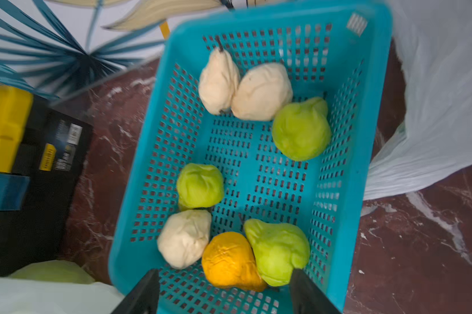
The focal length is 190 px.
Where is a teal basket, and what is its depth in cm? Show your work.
Location: (328, 39)
Edge pixels: (138, 146), (364, 187)
Size in the image = sqrt((364 - 138)**2 + (187 - 146)**2) = 230 px
Actual size ~ 26.6 cm
Depth = focal length * actual size / size in the image = 190 * 26.6 / 230 = 22.0 cm
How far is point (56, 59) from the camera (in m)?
0.468
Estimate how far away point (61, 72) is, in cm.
50.5
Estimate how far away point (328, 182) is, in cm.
21.6
